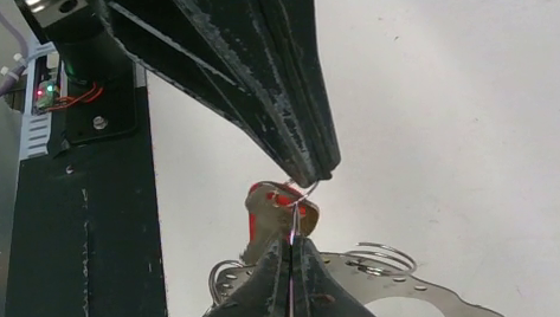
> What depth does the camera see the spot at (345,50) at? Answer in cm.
around 55.4cm
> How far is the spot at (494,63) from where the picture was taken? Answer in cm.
around 52.5cm
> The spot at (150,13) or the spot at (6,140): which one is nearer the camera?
the spot at (150,13)
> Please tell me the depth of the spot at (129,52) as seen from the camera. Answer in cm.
around 16.2cm
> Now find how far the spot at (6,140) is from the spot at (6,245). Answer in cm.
around 12.3cm
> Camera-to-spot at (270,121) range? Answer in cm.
around 14.2cm
